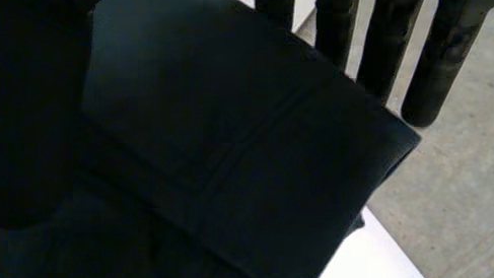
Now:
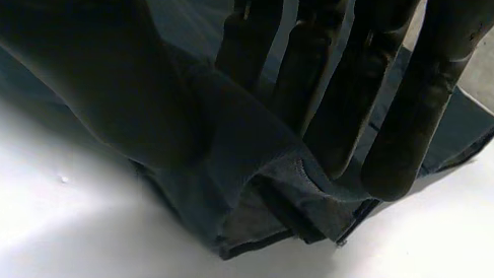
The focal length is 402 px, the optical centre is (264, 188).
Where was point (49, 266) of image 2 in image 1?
out of view
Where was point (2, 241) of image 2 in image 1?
out of view
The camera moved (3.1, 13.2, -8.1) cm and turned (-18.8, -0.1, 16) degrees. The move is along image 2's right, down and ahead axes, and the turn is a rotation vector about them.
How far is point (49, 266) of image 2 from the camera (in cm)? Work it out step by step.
Match in image 1: out of view, so can't triangulate
Depth ≈ 12.8 cm
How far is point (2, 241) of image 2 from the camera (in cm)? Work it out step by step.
Match in image 1: out of view, so can't triangulate
Depth ≈ 12.7 cm
